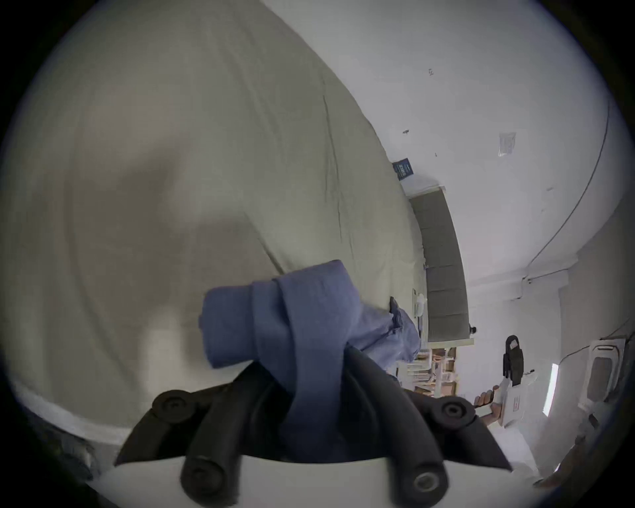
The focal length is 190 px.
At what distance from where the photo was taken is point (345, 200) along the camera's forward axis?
365 millimetres

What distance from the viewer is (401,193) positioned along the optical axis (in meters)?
1.084

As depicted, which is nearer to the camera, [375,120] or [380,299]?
[380,299]

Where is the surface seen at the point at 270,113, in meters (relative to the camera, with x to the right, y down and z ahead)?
(-0.068, -0.205, 0.217)

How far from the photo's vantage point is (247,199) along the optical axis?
173 millimetres

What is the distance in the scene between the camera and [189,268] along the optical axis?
0.120 m

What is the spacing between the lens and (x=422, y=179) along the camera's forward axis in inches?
50.63

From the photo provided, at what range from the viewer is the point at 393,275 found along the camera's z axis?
569 millimetres

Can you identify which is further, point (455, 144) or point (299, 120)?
point (455, 144)

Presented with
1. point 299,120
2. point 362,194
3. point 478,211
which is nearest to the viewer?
point 299,120

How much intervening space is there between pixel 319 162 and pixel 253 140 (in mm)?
147

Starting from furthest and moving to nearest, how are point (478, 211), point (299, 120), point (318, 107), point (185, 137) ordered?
point (478, 211) → point (318, 107) → point (299, 120) → point (185, 137)

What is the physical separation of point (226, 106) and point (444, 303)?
1.321 m

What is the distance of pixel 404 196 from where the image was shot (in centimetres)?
115.8

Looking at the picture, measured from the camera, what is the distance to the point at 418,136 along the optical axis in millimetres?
942

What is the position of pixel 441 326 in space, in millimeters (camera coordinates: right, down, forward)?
(768, 448, 946)

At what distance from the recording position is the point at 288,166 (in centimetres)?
23.7

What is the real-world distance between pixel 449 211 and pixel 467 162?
0.423 meters

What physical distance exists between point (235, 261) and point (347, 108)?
0.738m

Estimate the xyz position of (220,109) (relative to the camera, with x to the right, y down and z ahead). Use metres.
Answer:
(-0.110, -0.164, 0.151)

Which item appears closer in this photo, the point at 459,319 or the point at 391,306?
the point at 391,306

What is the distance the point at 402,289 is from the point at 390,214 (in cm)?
28.4

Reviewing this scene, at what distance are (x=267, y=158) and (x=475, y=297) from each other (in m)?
5.609
